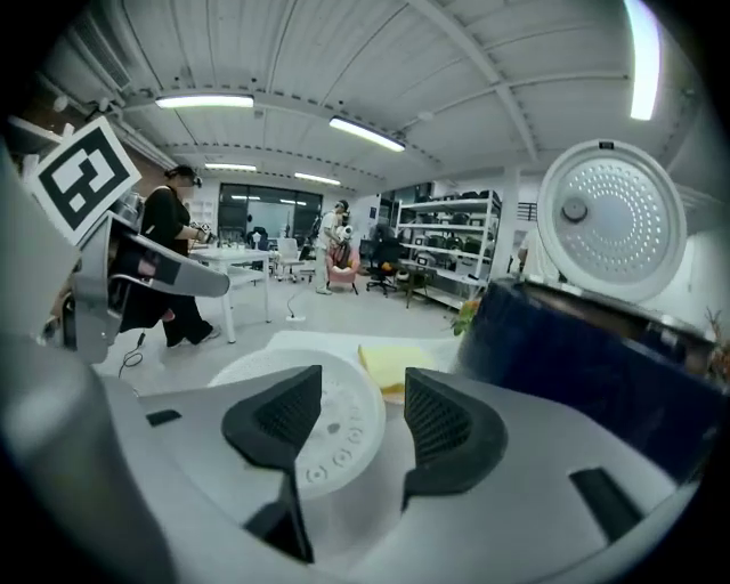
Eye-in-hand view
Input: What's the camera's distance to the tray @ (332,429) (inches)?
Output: 6.6 in
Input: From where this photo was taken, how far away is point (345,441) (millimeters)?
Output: 152 mm
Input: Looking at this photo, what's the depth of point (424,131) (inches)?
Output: 81.4 in
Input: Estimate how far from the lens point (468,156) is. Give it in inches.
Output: 96.6 in
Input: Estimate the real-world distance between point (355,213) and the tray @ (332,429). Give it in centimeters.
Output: 565.4 cm
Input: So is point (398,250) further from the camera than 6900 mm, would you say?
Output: nope
